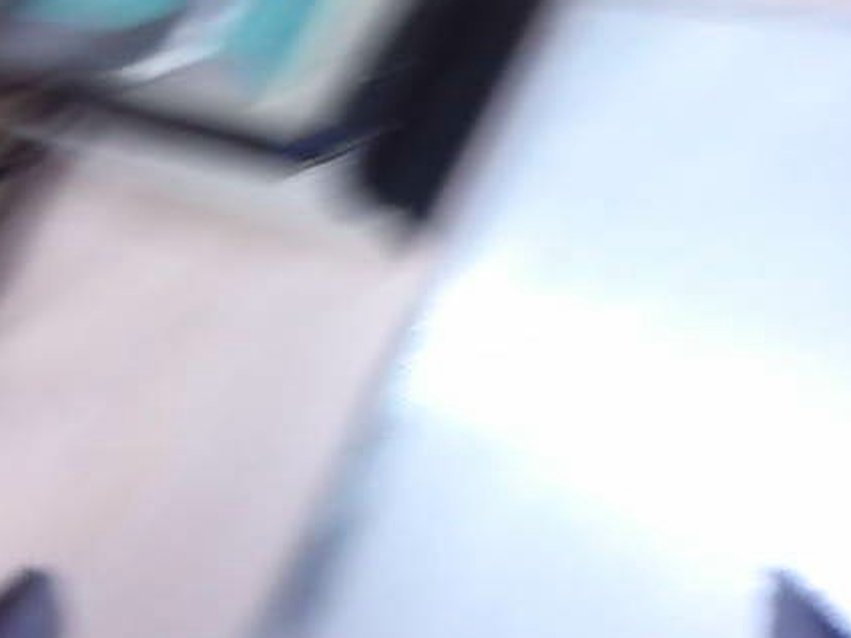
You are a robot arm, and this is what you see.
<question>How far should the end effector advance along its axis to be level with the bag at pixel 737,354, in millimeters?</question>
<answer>175 millimeters.</answer>
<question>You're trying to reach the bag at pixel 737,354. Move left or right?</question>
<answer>Looks like right.</answer>
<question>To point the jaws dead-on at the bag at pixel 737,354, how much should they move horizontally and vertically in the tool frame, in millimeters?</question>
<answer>Move the gripper 87 millimeters right and 98 millimeters down.</answer>
